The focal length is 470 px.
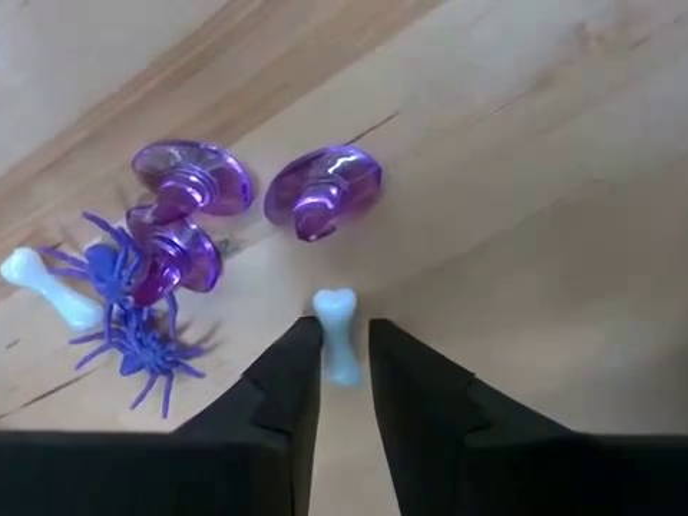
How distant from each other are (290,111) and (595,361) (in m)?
0.081

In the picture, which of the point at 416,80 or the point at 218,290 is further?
the point at 218,290

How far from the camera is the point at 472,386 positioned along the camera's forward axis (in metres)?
0.072

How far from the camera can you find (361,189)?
8.1cm

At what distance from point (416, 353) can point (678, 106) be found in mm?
57

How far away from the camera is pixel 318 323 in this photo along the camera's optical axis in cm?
10.0

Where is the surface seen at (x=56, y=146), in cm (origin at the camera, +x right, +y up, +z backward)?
(-5.4, 2.1, -8.3)

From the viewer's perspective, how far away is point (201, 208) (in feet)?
0.274

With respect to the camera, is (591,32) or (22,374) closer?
(591,32)

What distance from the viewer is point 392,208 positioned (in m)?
0.085

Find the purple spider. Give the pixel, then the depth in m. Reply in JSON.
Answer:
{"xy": [132, 340], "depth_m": 0.102}

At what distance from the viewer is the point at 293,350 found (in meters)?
0.084

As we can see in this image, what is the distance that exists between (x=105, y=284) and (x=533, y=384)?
95 millimetres

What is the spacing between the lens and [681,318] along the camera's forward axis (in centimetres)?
9.5

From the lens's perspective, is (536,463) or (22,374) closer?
(536,463)

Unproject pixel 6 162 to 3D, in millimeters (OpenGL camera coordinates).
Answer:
(-66, 19, -85)

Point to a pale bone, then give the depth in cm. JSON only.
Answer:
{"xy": [337, 333], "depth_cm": 9.8}

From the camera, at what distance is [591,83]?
0.074 meters

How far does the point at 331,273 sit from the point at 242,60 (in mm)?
42
